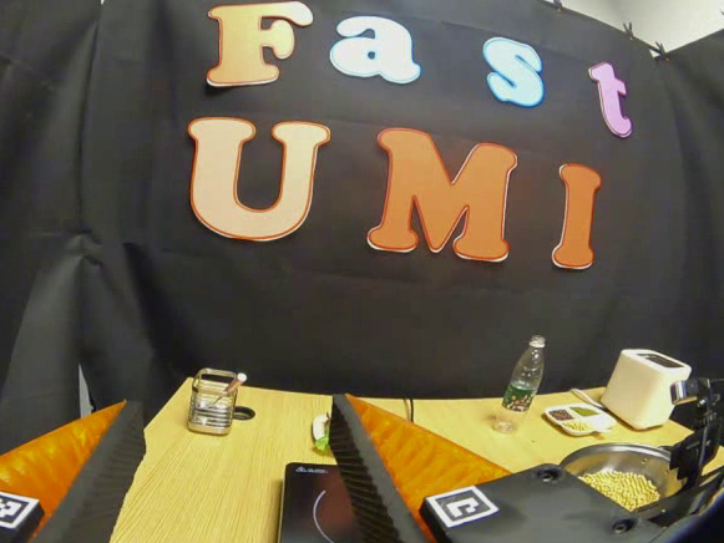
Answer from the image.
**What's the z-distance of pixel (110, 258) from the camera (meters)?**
about 0.817 m

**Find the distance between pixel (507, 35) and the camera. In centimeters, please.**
about 92.0 cm

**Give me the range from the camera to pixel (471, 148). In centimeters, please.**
about 92.3 cm

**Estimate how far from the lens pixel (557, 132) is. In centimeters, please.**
about 95.1 cm

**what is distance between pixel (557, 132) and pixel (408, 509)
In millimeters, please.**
about 1128 mm

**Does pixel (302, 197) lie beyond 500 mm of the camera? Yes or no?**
yes

